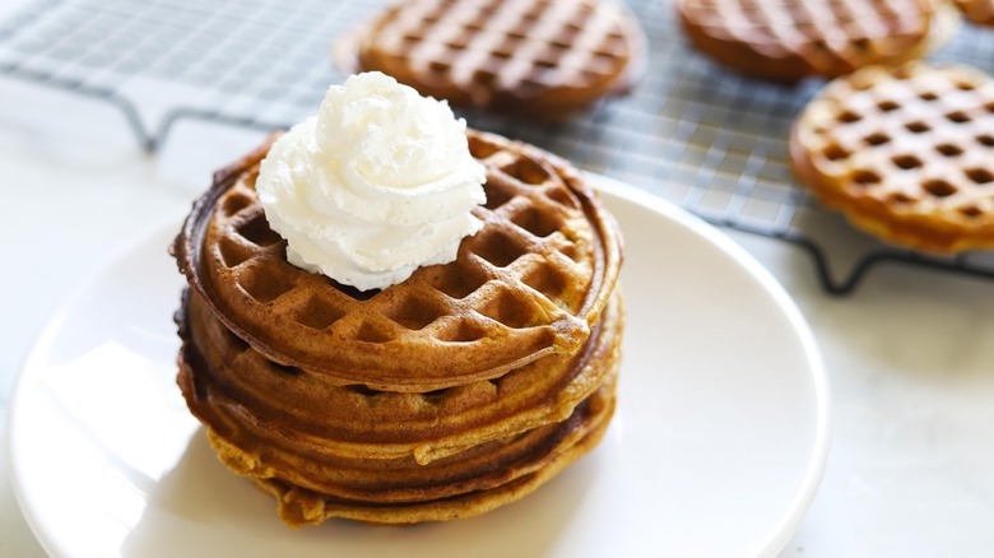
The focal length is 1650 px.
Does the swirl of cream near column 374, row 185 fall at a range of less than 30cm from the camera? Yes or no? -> no
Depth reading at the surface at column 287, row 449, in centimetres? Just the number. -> 38.9
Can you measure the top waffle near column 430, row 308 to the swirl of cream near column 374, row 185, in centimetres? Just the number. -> 3.2
